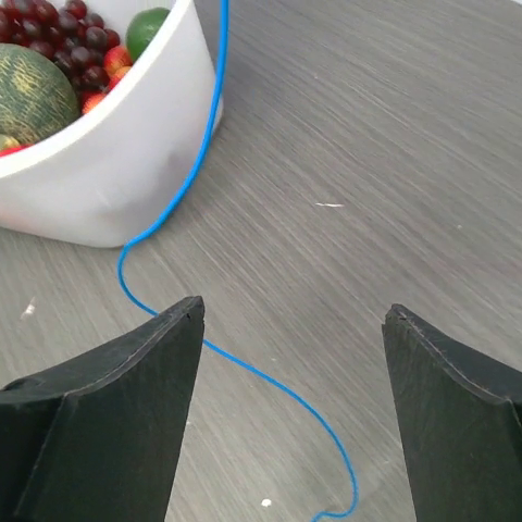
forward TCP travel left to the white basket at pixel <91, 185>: 162 mm
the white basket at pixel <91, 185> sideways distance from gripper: 152 mm to the left
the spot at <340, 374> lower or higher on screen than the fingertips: lower
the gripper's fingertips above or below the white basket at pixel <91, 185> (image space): below
